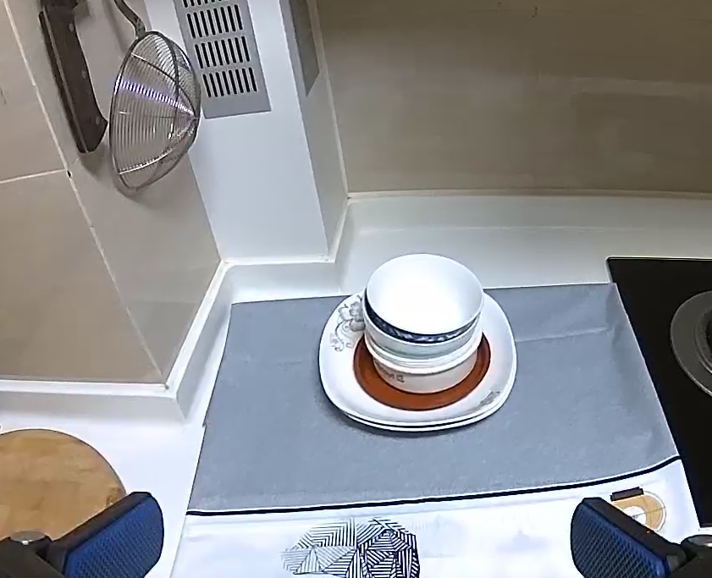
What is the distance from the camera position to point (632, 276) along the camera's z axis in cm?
79.2

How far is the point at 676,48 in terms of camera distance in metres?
0.699

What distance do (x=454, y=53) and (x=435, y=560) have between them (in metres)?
0.600

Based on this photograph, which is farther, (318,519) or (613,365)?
(613,365)

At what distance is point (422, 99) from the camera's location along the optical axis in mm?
814

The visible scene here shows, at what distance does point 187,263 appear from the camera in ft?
2.409

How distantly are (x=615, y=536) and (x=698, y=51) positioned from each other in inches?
31.26

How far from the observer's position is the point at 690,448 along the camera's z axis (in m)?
0.575

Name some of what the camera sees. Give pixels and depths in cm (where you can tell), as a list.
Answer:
- blue band (421,339)
- red-rimmed plate (481,373): 66.5 cm
- strainer (155,111): 56.8 cm
- grey cloth (282,428): 66.8 cm

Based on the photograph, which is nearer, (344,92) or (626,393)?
(626,393)

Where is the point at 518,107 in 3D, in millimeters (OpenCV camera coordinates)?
(214, -246, 800)

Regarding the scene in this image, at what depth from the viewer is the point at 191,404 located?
0.704 meters

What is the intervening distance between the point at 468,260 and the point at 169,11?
50.6 centimetres

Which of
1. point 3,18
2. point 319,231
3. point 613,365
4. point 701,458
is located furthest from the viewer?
point 319,231

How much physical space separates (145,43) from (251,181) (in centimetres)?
25.2

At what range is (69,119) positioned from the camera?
1.586 feet

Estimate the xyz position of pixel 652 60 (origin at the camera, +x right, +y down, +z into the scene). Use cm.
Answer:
(37.9, -30.6, 71.7)

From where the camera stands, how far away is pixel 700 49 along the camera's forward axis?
0.691m
